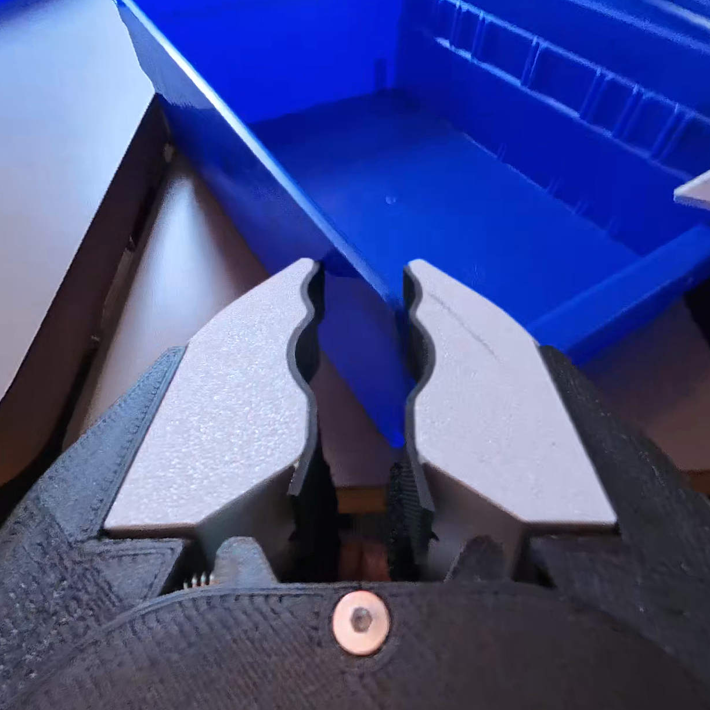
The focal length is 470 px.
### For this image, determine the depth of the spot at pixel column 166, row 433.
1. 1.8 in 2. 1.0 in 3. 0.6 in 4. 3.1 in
4.

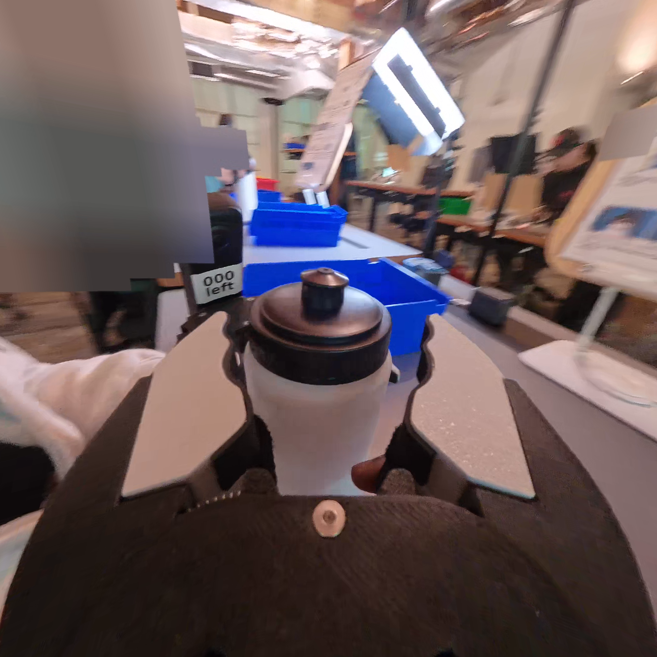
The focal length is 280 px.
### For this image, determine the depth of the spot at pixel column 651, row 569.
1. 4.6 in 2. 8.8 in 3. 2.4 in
2.

